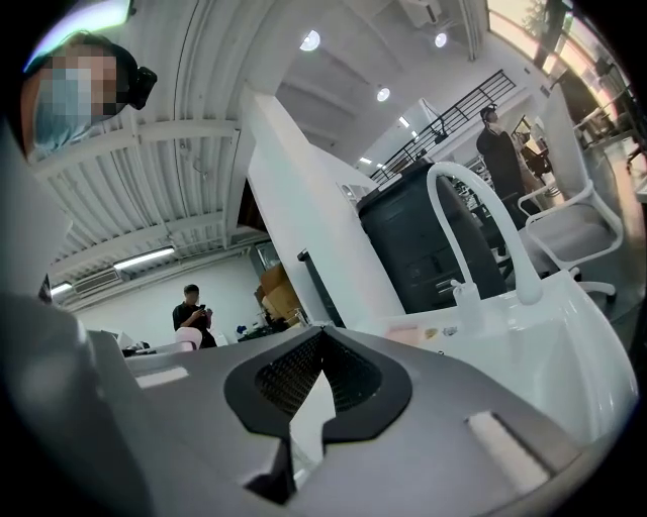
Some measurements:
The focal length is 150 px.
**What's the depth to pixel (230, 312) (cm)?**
~286 cm.

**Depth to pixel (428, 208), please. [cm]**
~62 cm.

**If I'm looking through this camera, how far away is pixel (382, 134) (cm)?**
~417 cm.

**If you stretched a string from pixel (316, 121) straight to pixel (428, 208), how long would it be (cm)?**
~540 cm.

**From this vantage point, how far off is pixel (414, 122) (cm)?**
~371 cm.

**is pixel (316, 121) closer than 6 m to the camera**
Yes.

